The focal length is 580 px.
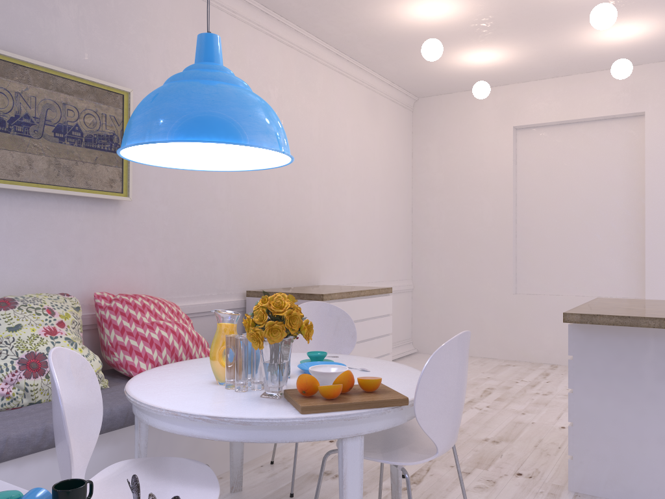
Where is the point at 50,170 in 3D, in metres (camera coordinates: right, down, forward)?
(-1.39, -0.39, 2.83)

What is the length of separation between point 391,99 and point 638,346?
4281mm

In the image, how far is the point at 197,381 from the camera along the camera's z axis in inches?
83.1

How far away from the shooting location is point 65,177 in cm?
290

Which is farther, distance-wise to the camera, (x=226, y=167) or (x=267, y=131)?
(x=226, y=167)

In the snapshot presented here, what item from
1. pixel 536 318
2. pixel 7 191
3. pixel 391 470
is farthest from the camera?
pixel 536 318

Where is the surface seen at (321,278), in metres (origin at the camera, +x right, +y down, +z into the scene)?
(-0.10, 0.25, 5.04)

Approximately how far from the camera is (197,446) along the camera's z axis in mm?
2733

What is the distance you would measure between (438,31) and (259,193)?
2.00 meters

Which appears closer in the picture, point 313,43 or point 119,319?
point 119,319

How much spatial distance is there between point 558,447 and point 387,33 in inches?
132

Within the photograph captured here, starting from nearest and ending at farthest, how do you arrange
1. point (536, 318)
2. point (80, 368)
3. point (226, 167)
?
point (80, 368) < point (226, 167) < point (536, 318)

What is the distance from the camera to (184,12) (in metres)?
3.68

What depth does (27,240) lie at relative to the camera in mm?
2796

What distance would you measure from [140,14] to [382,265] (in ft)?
11.5

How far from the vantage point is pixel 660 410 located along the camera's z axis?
2.50 metres

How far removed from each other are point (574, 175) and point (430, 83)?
1.76 metres

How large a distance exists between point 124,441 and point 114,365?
537mm

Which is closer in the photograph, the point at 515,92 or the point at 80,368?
the point at 80,368

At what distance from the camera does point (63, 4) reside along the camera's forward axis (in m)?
2.96

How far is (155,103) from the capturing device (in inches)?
66.7

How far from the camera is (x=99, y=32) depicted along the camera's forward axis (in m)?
3.14

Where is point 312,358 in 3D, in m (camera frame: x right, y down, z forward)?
(-0.09, 0.46, 2.44)
